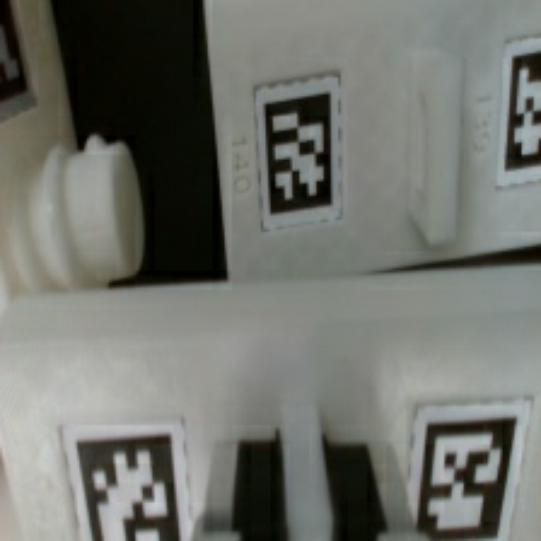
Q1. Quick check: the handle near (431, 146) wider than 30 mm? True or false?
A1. false

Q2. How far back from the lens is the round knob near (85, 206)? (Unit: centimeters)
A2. 9.1 cm

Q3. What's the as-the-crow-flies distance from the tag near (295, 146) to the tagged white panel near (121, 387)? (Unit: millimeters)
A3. 65 mm

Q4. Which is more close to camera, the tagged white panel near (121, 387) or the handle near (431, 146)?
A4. the tagged white panel

